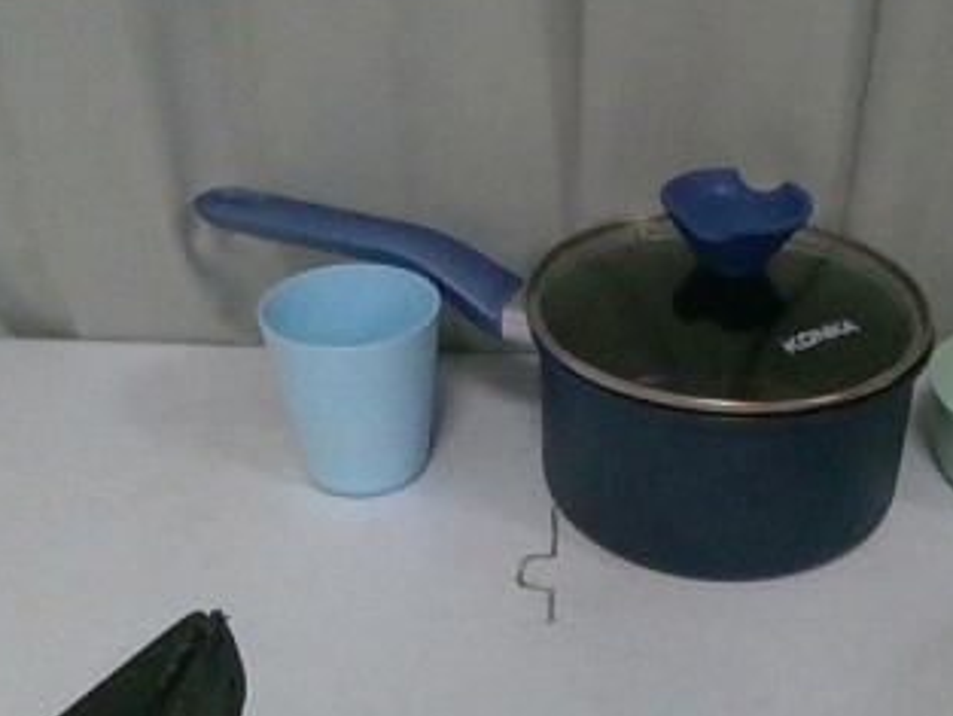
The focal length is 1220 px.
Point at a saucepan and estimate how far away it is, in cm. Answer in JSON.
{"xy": [738, 425], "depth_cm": 45.1}
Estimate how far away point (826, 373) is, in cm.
46.5
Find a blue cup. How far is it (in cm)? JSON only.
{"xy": [388, 373], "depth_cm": 51.1}
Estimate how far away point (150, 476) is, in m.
0.557
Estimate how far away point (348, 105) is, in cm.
55.5
